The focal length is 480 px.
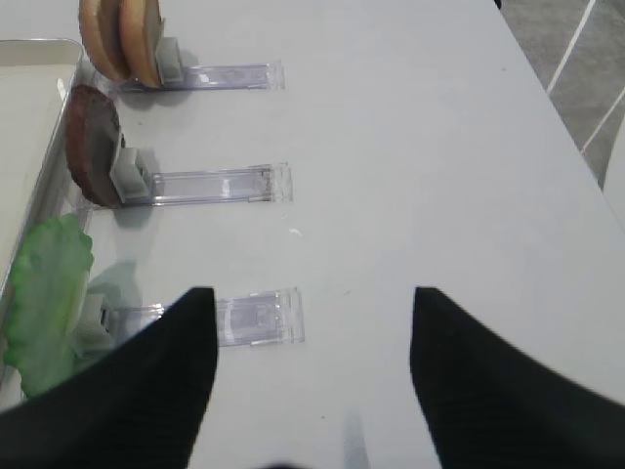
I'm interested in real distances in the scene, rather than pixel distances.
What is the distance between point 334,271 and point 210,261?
0.10m

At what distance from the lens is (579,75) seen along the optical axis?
174.0cm

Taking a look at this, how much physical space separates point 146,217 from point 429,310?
329 millimetres

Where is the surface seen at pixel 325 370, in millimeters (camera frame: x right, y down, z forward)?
(7, 101, 318)

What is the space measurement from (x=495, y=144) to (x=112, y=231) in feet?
1.14

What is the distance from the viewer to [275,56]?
52.3 centimetres

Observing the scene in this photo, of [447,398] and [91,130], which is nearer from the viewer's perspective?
[447,398]

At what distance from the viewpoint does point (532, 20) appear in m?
1.95

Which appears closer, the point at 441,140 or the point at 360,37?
the point at 441,140

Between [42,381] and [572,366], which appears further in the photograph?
[572,366]

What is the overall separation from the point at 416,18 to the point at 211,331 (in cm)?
55.4

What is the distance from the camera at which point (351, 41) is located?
0.54 meters

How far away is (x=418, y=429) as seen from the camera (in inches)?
11.76

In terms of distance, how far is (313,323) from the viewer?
13.30 inches

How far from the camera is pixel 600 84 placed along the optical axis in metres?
1.71

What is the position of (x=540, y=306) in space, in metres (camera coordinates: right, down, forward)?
(0.166, 0.064, 0.354)

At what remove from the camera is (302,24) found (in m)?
0.56
